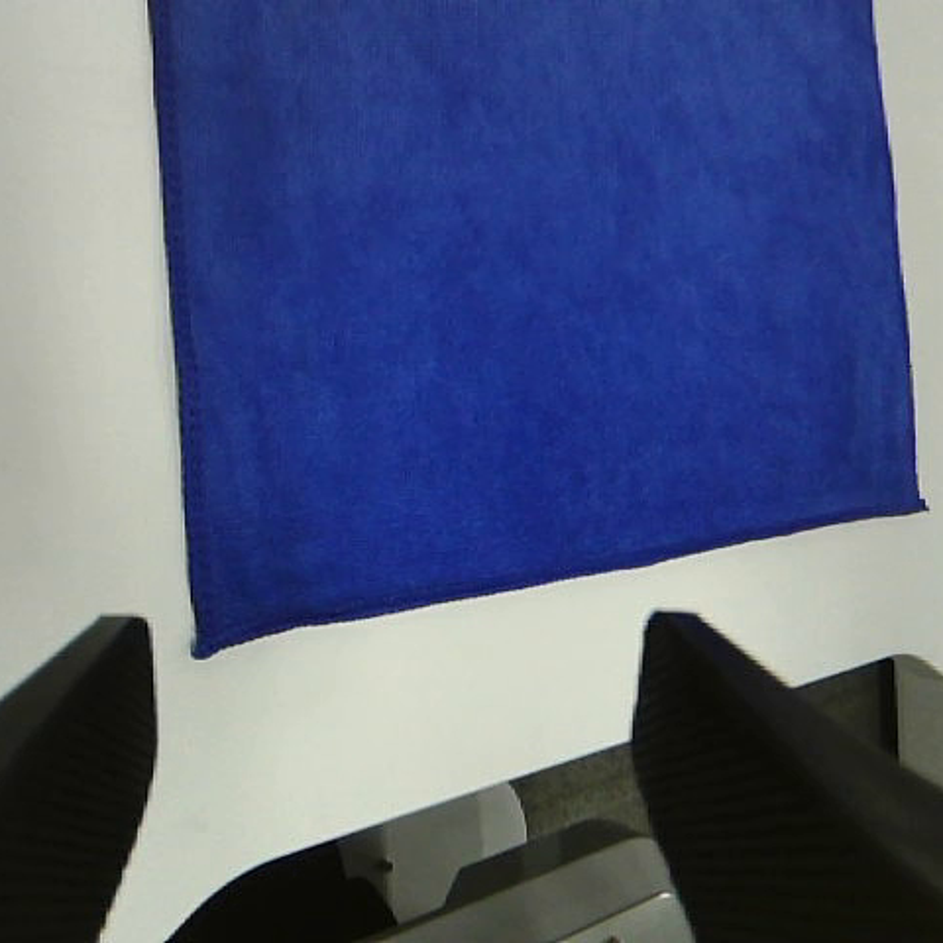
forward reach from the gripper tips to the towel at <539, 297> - 212 millimeters
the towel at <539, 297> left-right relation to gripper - right
